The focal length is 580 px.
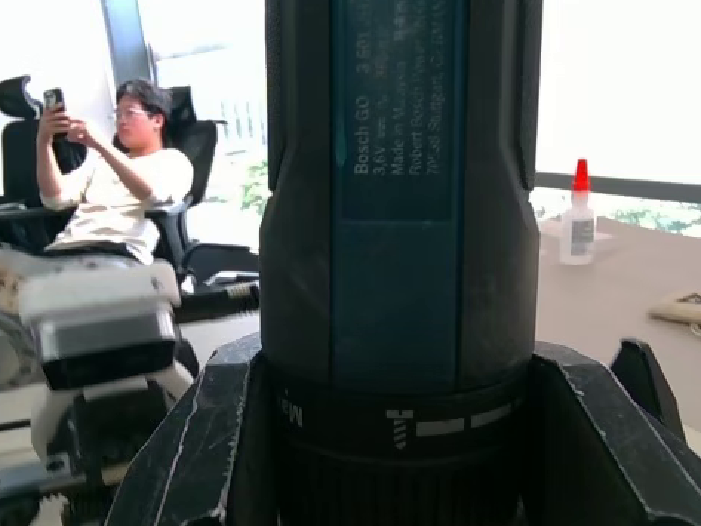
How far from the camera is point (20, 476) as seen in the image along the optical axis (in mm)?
175

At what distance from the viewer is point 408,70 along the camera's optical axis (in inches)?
2.54

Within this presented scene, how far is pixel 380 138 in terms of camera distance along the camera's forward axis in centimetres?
6.6

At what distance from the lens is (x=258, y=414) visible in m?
0.073

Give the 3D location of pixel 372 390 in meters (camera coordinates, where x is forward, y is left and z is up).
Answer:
(0.069, -0.003, -0.015)

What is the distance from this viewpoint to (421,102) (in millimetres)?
65

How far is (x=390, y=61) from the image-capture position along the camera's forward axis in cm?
6.5

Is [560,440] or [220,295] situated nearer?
[560,440]

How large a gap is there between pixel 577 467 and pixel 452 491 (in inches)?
0.62

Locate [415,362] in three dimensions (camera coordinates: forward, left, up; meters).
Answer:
(0.068, -0.008, -0.012)

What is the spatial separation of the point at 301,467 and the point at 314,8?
5.6cm

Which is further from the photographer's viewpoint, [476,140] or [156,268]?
[156,268]

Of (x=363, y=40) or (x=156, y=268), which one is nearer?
(x=363, y=40)

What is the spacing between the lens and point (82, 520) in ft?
0.624

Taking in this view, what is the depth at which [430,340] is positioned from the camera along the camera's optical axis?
67 millimetres
